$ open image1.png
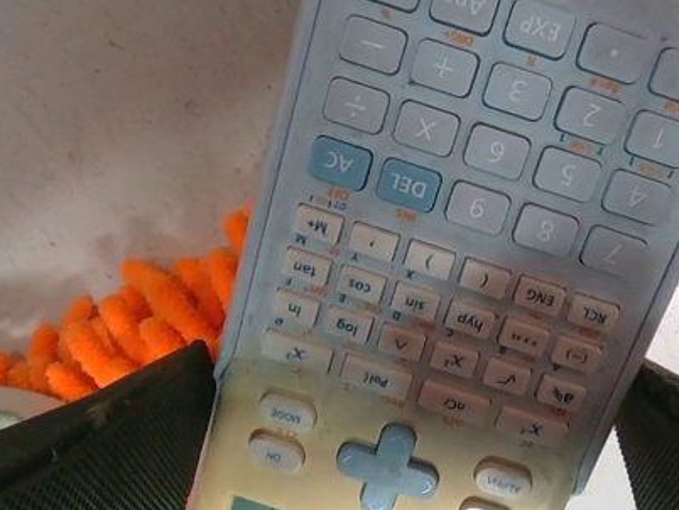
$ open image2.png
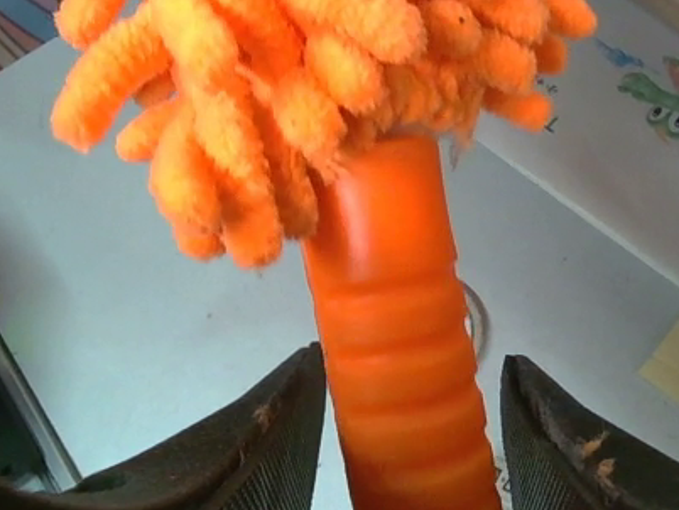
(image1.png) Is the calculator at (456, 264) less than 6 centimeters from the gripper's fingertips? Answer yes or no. Yes
